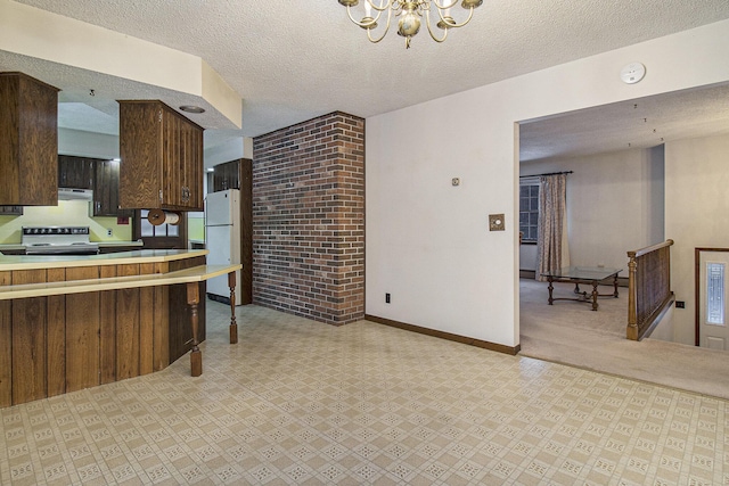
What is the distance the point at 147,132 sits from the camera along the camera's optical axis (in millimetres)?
3150

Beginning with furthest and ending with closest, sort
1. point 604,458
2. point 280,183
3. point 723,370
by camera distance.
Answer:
point 280,183, point 723,370, point 604,458

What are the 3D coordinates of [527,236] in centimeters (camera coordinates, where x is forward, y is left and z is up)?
(852, -372, 16)

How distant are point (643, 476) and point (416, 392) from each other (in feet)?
4.22

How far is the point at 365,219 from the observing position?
4660mm

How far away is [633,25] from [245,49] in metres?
2.66

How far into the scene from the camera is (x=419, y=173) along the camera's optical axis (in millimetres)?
4062

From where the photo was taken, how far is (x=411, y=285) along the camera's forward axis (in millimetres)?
4180

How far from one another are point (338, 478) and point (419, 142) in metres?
3.26

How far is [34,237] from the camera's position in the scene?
5305 mm

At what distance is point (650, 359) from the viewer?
3.19m

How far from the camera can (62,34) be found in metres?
2.39

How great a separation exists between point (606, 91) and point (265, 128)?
3.83 metres

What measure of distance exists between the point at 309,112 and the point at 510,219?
2536 mm

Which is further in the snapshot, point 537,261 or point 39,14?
point 537,261

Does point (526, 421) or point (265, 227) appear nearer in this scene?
point (526, 421)

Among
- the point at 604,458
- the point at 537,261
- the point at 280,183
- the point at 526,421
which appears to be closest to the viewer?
the point at 604,458

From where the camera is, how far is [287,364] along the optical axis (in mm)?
3172

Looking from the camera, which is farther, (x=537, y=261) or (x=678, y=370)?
(x=537, y=261)

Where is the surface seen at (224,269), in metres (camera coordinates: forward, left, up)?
(3.29, 1.22, -0.23)

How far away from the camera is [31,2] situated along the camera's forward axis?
2225mm

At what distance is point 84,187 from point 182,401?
486 centimetres

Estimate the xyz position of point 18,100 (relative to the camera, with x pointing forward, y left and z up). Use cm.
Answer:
(257, 237, 98)
